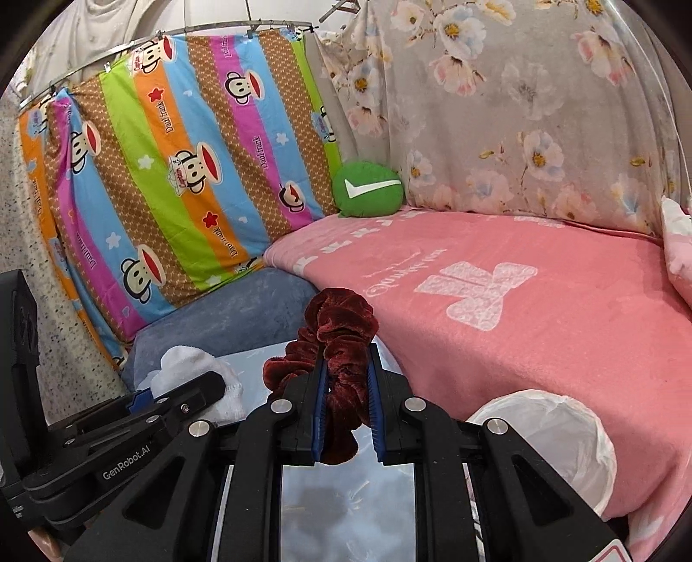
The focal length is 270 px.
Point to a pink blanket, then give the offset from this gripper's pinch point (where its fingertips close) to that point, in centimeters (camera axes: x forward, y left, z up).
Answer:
[498,294], offset (36.2, -30.8, 2.9)

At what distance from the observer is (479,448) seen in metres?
0.063

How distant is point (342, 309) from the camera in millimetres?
141

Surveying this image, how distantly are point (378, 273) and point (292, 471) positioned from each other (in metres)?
0.520

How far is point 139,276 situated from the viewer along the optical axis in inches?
32.08

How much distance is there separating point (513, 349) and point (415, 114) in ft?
3.250

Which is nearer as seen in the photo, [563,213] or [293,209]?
[563,213]

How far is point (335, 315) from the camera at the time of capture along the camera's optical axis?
13.9cm

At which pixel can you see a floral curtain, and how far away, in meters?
[519, 108], 0.583 meters

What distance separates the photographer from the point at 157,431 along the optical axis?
75 millimetres

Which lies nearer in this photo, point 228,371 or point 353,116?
point 228,371

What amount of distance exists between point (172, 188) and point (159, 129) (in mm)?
258

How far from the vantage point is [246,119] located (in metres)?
0.903

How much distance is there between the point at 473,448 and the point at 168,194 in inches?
43.72

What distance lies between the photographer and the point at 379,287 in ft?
2.096

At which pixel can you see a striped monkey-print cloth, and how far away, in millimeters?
(173, 173), 789 millimeters

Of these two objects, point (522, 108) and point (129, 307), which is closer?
point (522, 108)

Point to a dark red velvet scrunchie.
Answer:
(340,329)

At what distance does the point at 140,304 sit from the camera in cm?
83.8

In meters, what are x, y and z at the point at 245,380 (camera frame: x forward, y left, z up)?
(0.514, 0.216, -0.188)

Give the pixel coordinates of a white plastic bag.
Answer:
(549, 432)

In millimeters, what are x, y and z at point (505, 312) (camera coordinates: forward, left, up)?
(439, -295, -40)

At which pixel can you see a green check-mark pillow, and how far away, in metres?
(368, 195), 1.238 metres
